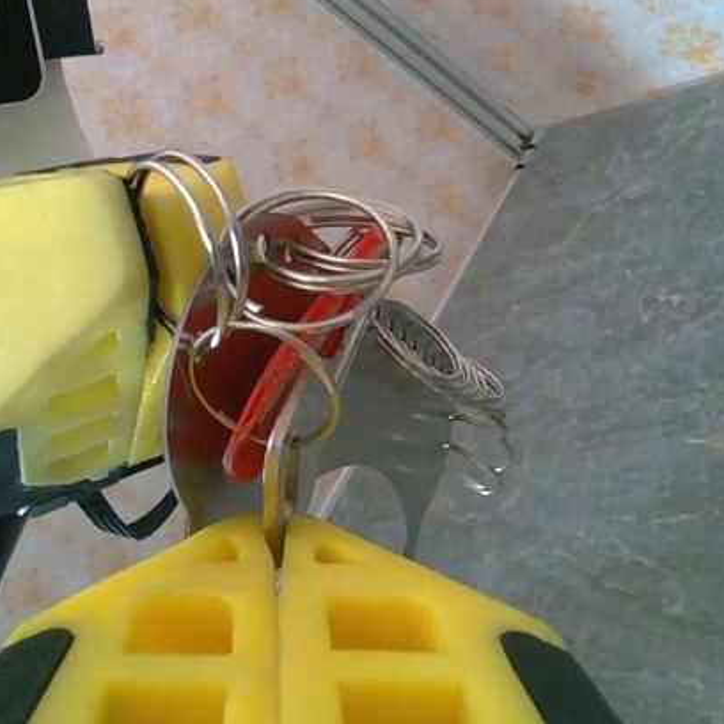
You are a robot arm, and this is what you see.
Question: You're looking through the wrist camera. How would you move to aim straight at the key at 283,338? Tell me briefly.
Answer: The move is 0.1 centimeters left and 2.3 centimeters up.

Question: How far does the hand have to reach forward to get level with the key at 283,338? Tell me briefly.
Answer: The key at 283,338 is 1.8 centimeters ahead.

